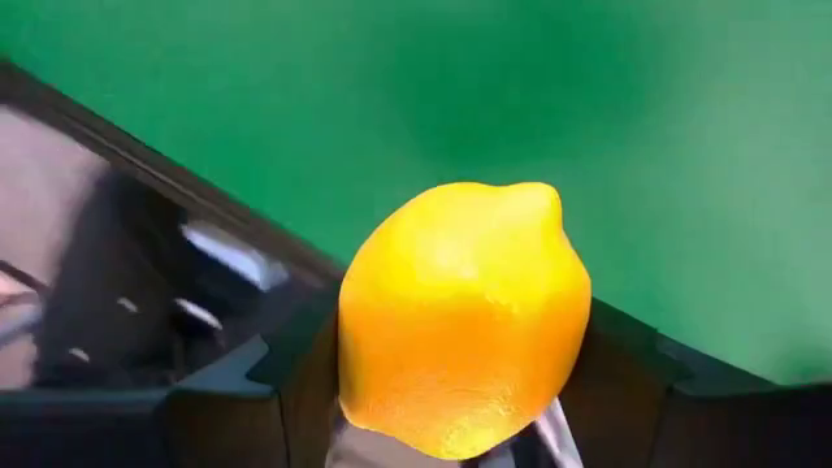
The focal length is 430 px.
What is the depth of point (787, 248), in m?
0.150
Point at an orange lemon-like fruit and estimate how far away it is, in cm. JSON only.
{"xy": [463, 300], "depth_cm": 7.2}
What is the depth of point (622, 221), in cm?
15.7
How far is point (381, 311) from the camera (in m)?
0.077
